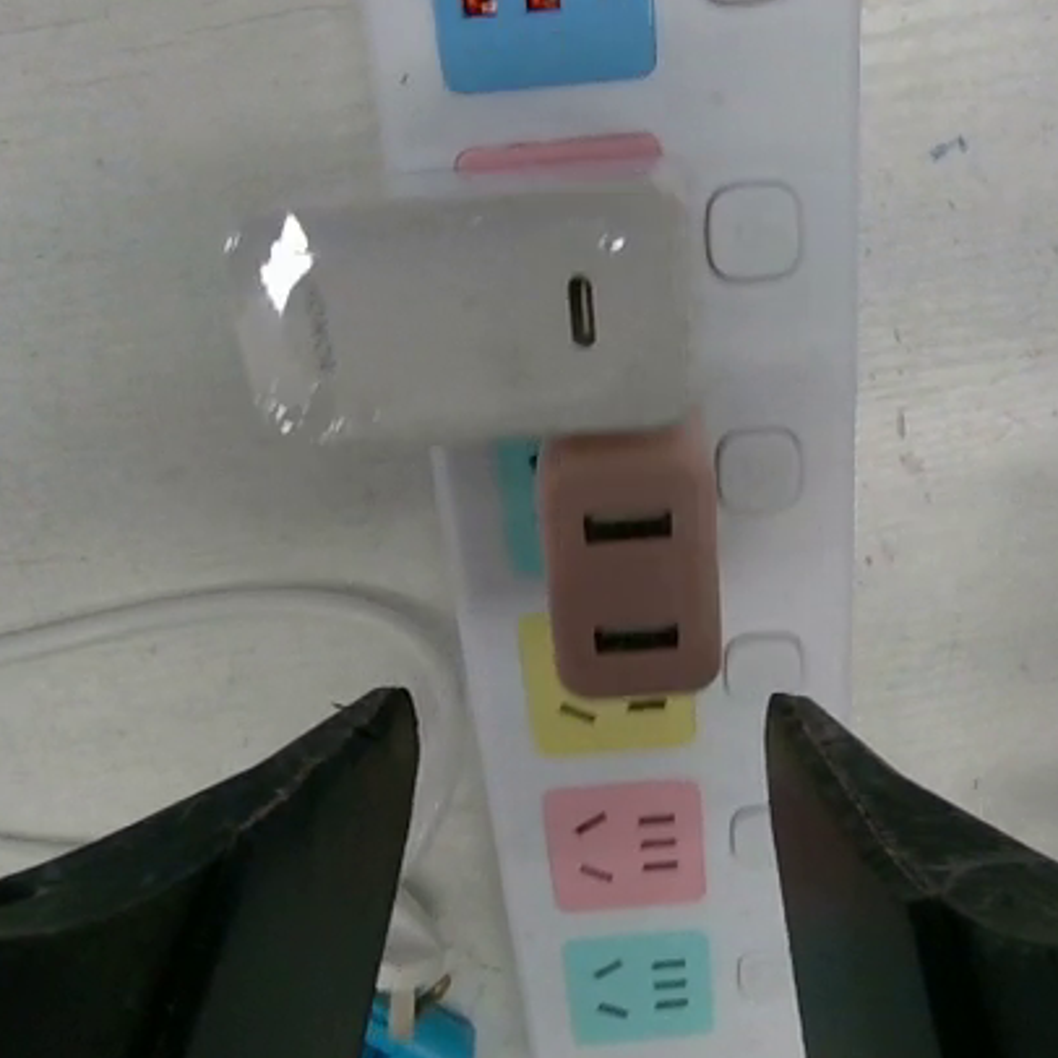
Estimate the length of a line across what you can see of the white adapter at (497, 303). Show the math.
True span ~ 5.4 cm
Opposite edges: (237, 327), (688, 287)
Apparent span = sqrt((688 - 237)**2 + (327 - 287)**2) = 453 px
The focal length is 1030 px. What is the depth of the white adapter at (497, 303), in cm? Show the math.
Depth = focal length * true span / apparent span = 1030 * 5.4 / 453 = 12.3 cm
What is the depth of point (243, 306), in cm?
12.1
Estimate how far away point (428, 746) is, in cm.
24.8
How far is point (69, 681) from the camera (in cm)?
23.9
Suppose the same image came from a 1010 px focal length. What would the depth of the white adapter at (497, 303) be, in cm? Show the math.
Depth = focal length * true span / apparent span = 1010 * 5.4 / 453 = 12.0 cm
